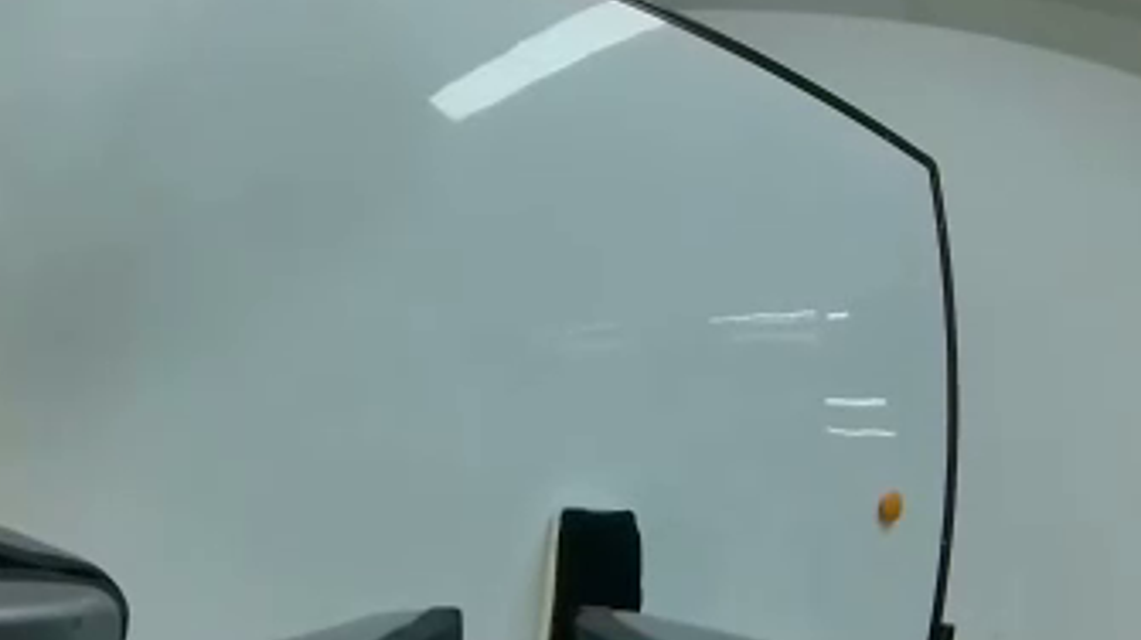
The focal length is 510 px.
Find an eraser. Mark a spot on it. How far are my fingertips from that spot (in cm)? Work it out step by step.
Where the fingertips would meet: at (489, 590), depth ≈ 10.7 cm
Eraser: at (594, 587), depth ≈ 30.8 cm
Forward = object depth - fingertip depth = 30.8 - 10.7 = 20.1 cm
Right of the fingertips ≈ 5.3 cm
Down from the fingertips ≈ 9.9 cm
Distance = √(forward² + right² + down²) = √(20.1² + 5.3² + 9.9²) = 23.0 cm
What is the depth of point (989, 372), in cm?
78.0
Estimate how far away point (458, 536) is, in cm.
32.6
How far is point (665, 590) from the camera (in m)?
0.362
